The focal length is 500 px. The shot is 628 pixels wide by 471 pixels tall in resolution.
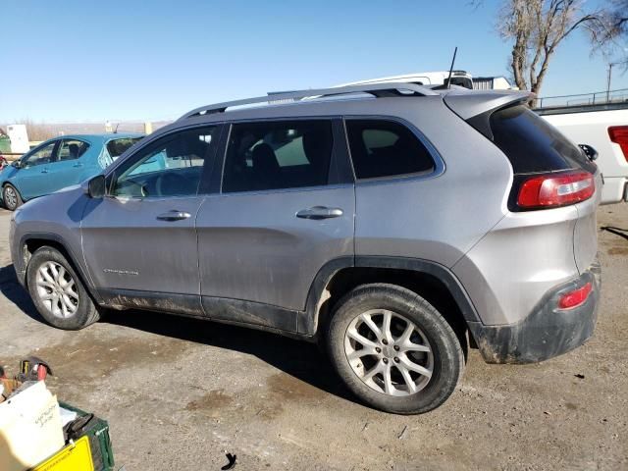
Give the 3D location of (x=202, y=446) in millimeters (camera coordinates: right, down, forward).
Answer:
(-608, 1155, 2754)

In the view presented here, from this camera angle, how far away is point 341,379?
306 cm

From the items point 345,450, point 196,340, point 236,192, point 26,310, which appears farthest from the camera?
point 26,310

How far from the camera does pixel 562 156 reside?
272cm

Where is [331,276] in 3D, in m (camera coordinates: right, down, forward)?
(0.10, 0.24, 2.92)

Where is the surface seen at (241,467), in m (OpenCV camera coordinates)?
(-0.37, 1.19, 2.58)

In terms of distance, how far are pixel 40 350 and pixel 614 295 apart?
494 centimetres

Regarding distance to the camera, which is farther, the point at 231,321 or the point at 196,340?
the point at 196,340

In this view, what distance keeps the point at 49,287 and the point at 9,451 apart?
273 cm

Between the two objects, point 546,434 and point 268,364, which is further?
point 268,364

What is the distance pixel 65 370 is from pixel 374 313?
2383 mm

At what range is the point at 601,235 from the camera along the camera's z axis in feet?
21.3

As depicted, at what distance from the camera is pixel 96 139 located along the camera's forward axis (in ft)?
33.2

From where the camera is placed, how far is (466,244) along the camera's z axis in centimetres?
253

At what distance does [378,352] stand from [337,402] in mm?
488

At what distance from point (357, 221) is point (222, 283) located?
110 centimetres

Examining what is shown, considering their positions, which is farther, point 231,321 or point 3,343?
point 3,343

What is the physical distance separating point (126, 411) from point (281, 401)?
96cm

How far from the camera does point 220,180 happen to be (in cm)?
335

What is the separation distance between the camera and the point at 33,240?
4.44 metres

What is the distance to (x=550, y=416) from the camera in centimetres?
288

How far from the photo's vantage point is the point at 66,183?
1038 centimetres

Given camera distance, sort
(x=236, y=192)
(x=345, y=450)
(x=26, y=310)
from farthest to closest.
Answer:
(x=26, y=310) > (x=236, y=192) > (x=345, y=450)
